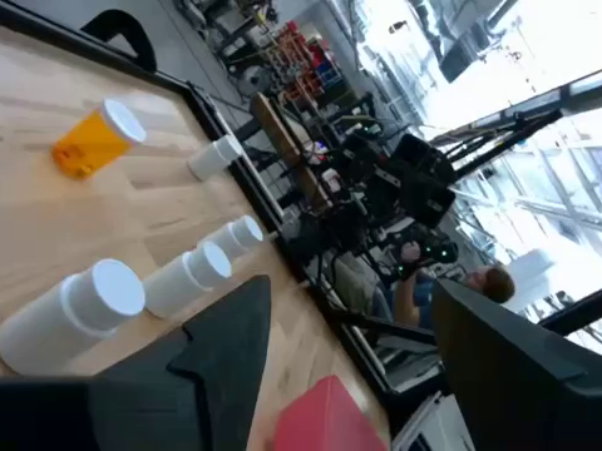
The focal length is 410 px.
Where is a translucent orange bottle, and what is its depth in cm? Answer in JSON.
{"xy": [109, 132], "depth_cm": 32.8}
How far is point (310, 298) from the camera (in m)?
0.764
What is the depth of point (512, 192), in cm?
491.7
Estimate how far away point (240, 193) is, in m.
0.738
